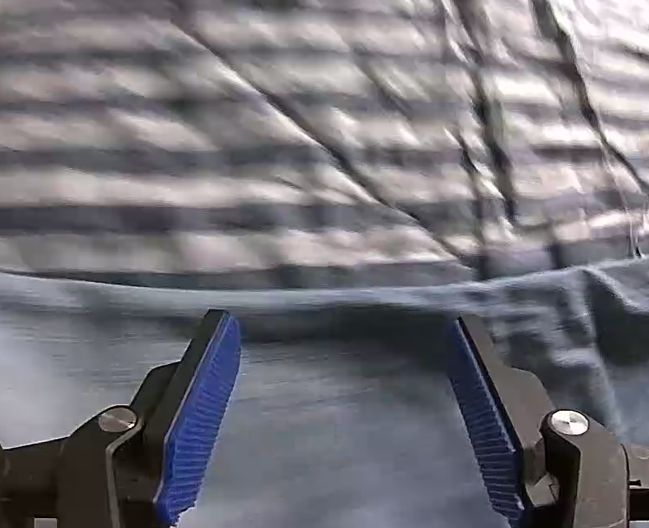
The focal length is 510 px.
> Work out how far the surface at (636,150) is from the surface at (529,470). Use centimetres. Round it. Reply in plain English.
The distance from the surface at (636,150) to the surface at (529,470) is 16 centimetres.
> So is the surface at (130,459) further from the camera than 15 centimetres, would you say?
nope
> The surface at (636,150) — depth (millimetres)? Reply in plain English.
The camera sees the surface at (636,150) at a depth of 177 millimetres.
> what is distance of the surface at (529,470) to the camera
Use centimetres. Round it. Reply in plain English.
From the lens, the surface at (529,470) is about 7 centimetres away.
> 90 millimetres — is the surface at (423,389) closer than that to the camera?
nope
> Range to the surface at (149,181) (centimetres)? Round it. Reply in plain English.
The depth of the surface at (149,181) is 13 centimetres.
